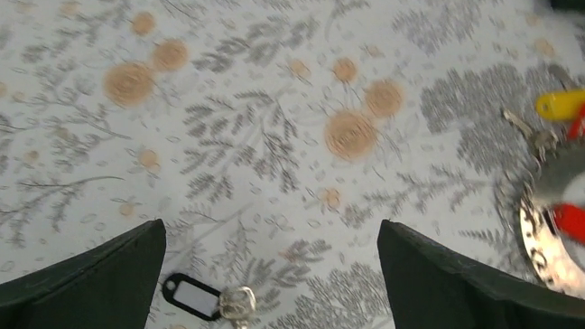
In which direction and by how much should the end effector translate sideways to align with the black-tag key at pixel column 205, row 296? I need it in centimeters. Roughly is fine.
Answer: left 5
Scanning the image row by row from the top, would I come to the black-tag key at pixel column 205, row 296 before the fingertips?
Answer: no
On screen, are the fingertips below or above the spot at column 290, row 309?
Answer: above
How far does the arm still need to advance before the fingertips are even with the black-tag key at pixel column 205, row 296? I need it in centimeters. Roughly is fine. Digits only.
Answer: 3
